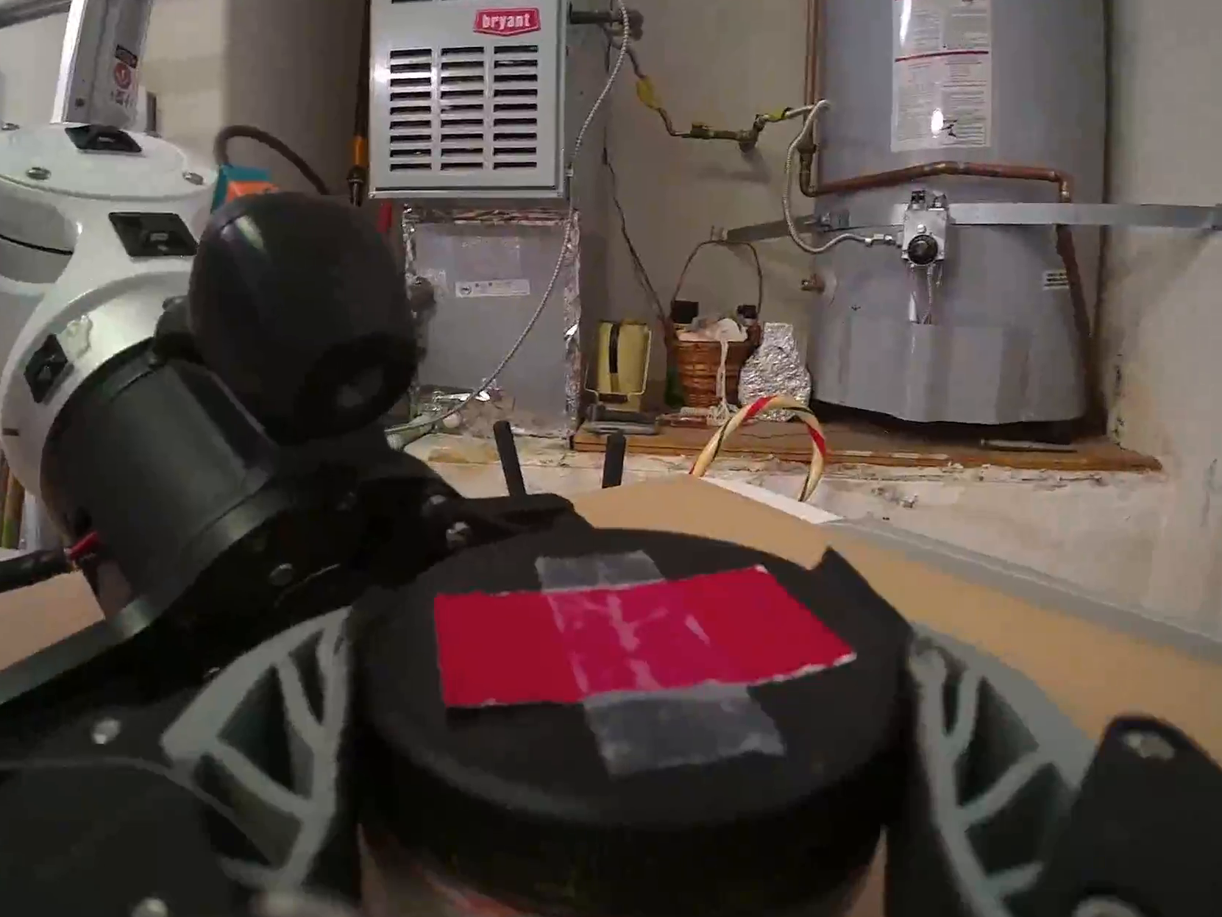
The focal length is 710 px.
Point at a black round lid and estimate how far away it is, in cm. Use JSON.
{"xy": [506, 795], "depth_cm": 7.2}
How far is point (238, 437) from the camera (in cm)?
14.9
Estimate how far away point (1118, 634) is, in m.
0.253
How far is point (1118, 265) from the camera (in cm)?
142.2
